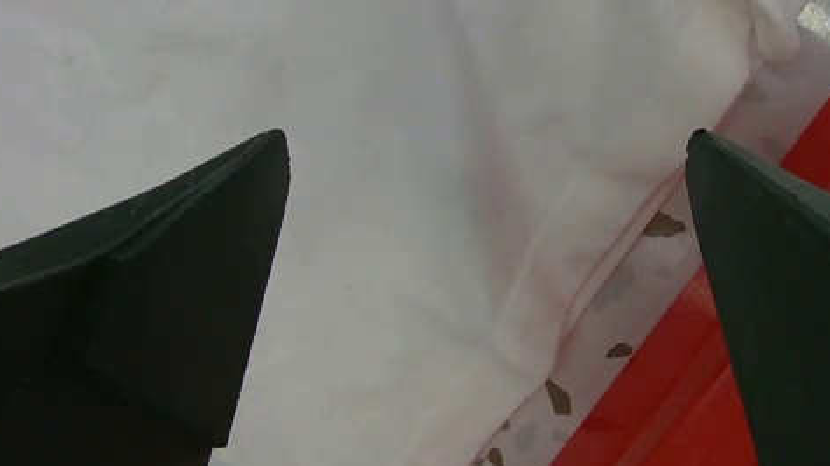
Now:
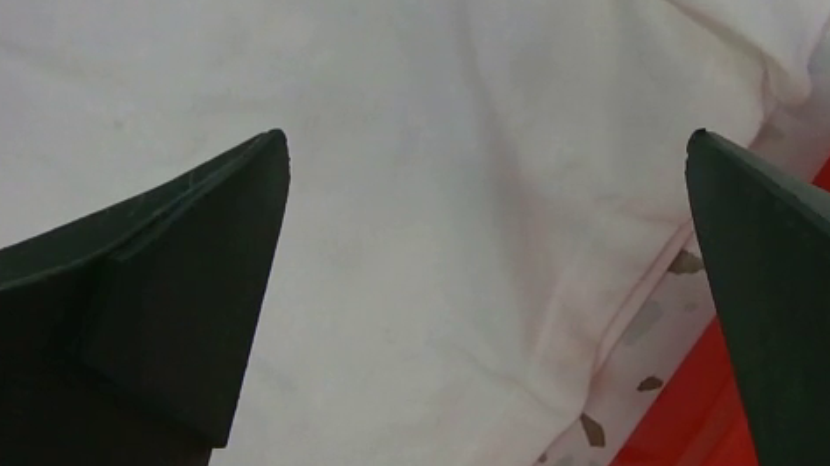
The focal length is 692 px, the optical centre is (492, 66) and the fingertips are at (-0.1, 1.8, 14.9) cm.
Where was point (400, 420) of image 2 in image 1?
[359, 382]
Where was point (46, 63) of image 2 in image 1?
out of view
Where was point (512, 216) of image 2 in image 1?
[485, 169]
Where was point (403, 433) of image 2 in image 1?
[361, 396]
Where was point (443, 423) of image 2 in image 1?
[404, 386]
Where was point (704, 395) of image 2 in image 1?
[673, 366]
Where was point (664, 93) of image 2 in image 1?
[648, 45]
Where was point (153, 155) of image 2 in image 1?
[105, 94]
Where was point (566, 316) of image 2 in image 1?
[537, 277]
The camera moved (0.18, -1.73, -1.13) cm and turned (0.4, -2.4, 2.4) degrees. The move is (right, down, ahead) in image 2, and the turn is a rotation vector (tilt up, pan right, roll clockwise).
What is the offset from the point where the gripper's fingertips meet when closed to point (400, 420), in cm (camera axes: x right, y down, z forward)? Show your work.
Same point in image 1: (359, 382)
Lens distortion: small
Corrected for the turn = (359, 382) rotated by (-0.4, 2.4, -2.4) degrees = (402, 390)
Disparity in y = 390 − 420 = -30 px
Pixels from centre = 390 − 66 = 324 px
Depth = (focal length × move down − pixels from centre × move ahead) ÷ disparity = (692 × (-1.73) − 324 × (-1.13)) ÷ (-30) = (-1197.16 − (-366.12)) ÷ (-30) = -831.04 ÷ (-30) = 27.7 cm
Right of the camera = (x − centre x) × depth ÷ focal length = (400 − 492) × 27.7 ÷ 692 = -3.7 cm
Down from the camera = (y − centre y) × depth ÷ focal length = (420 − 66) × 27.7 ÷ 692 = 14.2 cm
From the fingertips = (right, down, depth) − fingertips = (-3.7, 14.2, 27.7) − (-0.1, 1.8, 14.9) = (-3.6, 12.4, 12.8) cm
Would closing now pinch that exact spot? no
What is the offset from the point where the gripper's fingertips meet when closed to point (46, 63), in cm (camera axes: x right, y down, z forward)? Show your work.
Same point in image 1: out of view, so can't triangulate
Depth ≈ 26.8 cm
Right of the camera ≈ -17.5 cm
Down from the camera ≈ -0.1 cm
From the fingertips = (right, down, depth) − fingertips = (-17.5, -0.1, 26.8) − (-0.1, 1.8, 14.9) = (-17.4, -1.9, 11.9) cm
Would closing now pinch that exact spot? no
